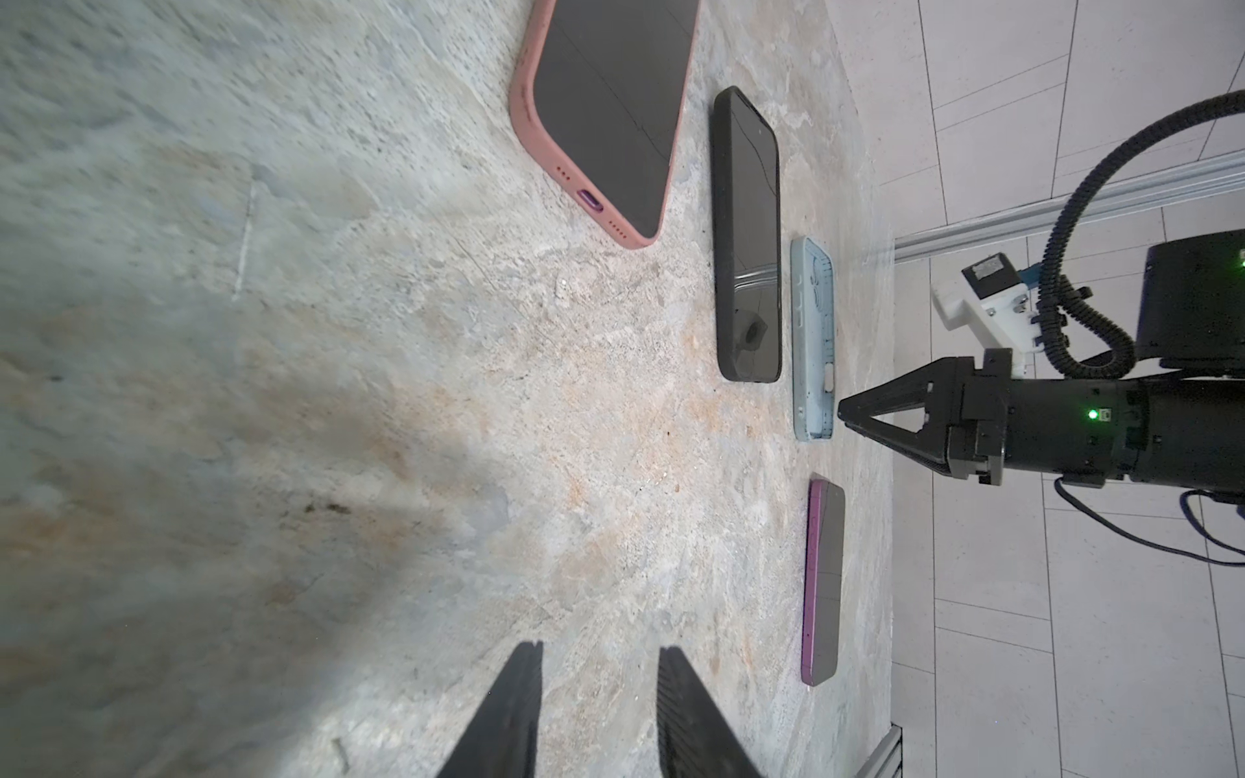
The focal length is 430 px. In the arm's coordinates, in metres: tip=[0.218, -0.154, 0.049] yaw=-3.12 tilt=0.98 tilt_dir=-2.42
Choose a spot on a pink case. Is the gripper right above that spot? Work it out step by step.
Pink case: at (607, 114)
Going straight down, the gripper lands at: (476, 618)
Offset right in the image ~ 0.038 m
Offset up in the image ~ 0.158 m
Image right, in the arm's axes = (cos(yaw), sin(yaw)) = (cos(-3.12), sin(-3.12)) = (-1.000, -0.022)
Image up, in the arm's axes = (-sin(yaw), cos(yaw)) = (0.022, -1.000)
Move = offset right * image right + offset up * image up = 0.038 * (-1.000, -0.022) + 0.158 * (0.022, -1.000) = (-0.035, -0.159) m
Target = tip + move = (0.218, -0.154) + (-0.035, -0.159) = (0.183, -0.313) m
Distance to move = sqrt((-0.035)**2 + (-0.159)**2) = 0.163 m
Lined up (within 0.02 m)? 0.163 >= 0.02, so no
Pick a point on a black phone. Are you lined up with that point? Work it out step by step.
Black phone: at (747, 235)
Going straight down, the gripper lands at: (476, 618)
Offset right in the image ~ 0.162 m
Offset up in the image ~ 0.162 m
Image right, in the arm's axes = (cos(yaw), sin(yaw)) = (cos(-3.12), sin(-3.12)) = (-1.000, -0.022)
Image up, in the arm's axes = (-sin(yaw), cos(yaw)) = (0.022, -1.000)
Move = offset right * image right + offset up * image up = 0.162 * (-1.000, -0.022) + 0.162 * (0.022, -1.000) = (-0.158, -0.166) m
Target = tip + move = (0.218, -0.154) + (-0.158, -0.166) = (0.060, -0.320) m
Distance to move = sqrt((-0.158)**2 + (-0.166)**2) = 0.229 m
Lined up (within 0.02 m)? 0.229 >= 0.02, so no
